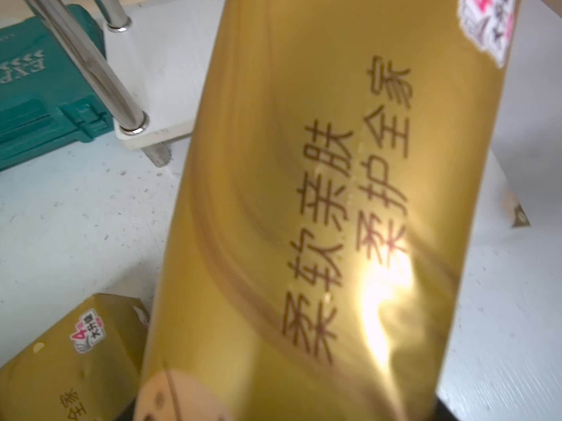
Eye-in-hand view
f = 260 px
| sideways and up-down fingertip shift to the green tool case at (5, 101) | Left 320 mm and up 49 mm |
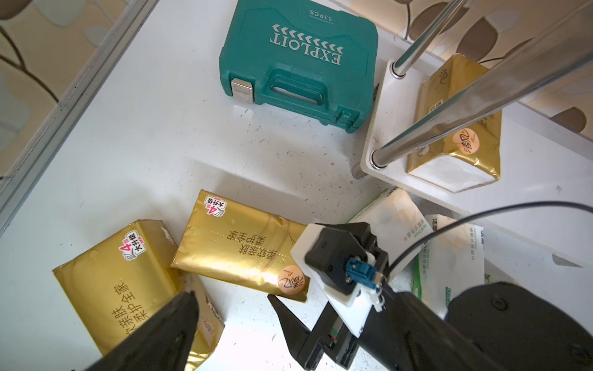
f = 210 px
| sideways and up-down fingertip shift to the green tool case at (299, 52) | Right 7 mm and up 116 mm |
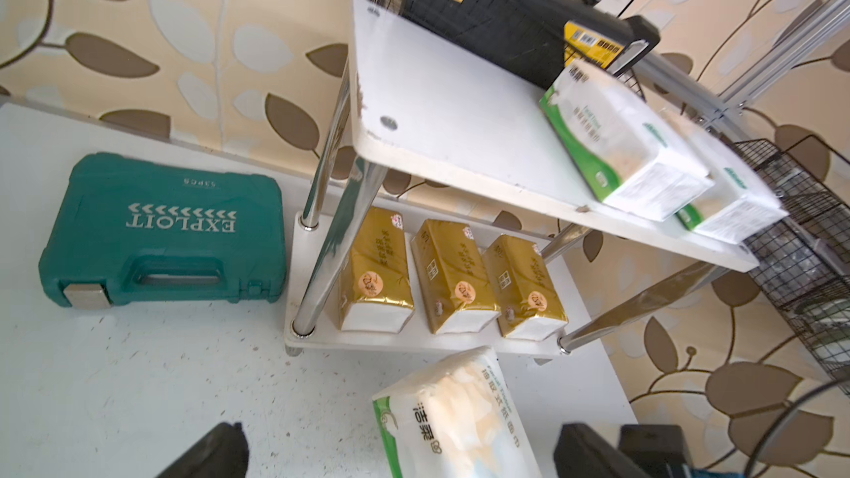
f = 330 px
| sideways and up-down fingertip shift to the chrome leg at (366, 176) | Left 25 mm and up 30 mm |
